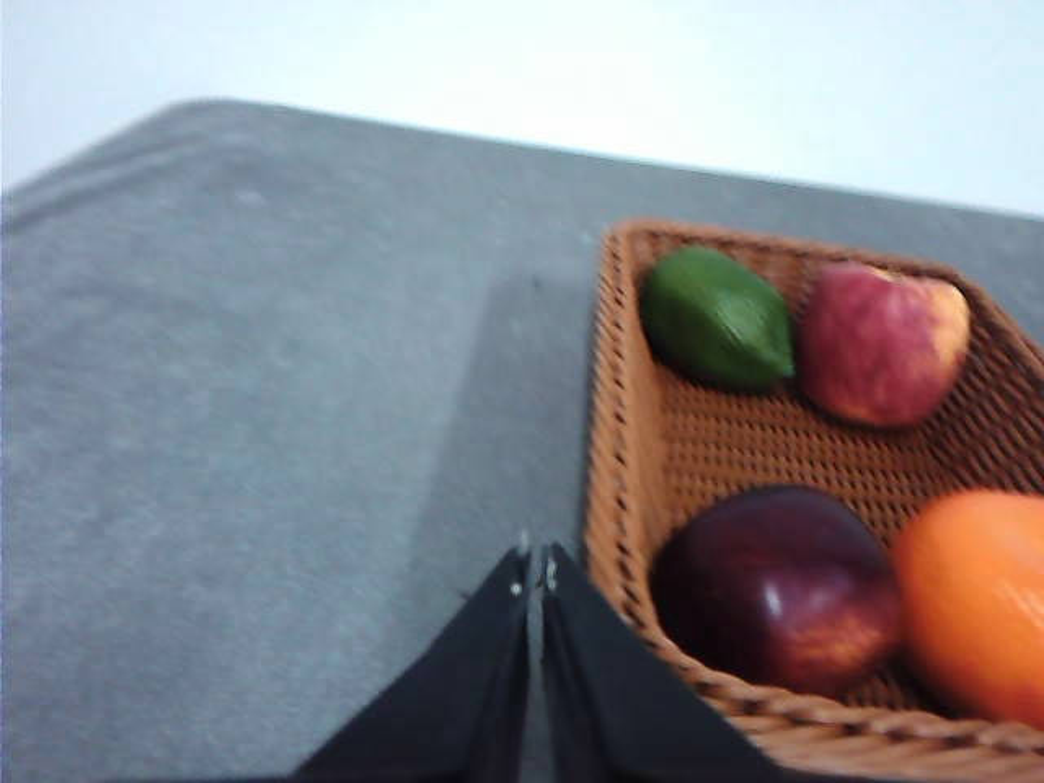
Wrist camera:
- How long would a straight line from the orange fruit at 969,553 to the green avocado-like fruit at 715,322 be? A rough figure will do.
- about 6 inches
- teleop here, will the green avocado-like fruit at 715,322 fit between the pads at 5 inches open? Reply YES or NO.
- YES
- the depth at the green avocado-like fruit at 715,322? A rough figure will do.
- about 13 inches
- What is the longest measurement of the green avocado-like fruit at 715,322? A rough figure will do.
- about 3 inches
